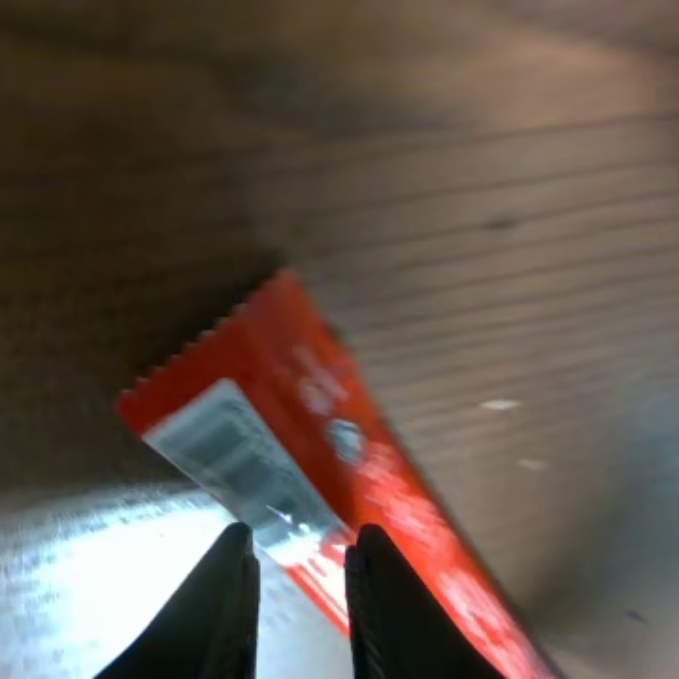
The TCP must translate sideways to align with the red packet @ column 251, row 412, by 0.6 cm left.
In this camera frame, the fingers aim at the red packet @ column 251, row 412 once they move up.
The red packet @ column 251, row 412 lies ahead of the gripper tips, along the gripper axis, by 1.1 cm.
